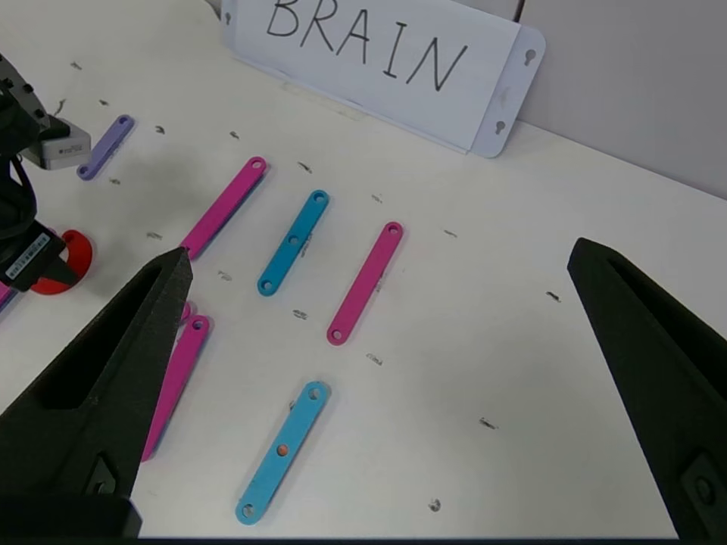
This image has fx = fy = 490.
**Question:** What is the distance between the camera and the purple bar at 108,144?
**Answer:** Depth: 0.516 metres.

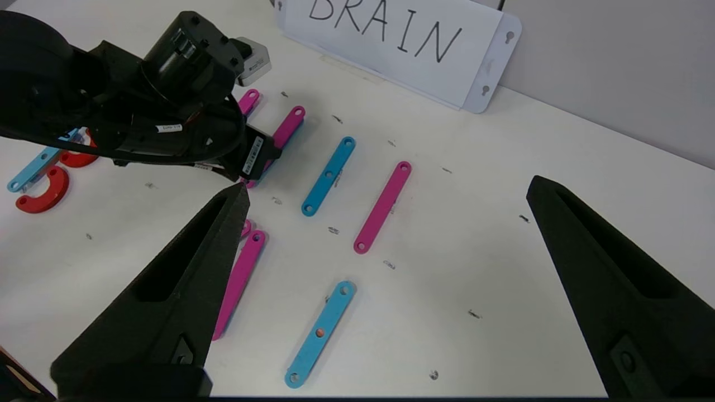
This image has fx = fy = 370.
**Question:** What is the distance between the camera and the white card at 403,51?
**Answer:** Depth: 0.479 metres.

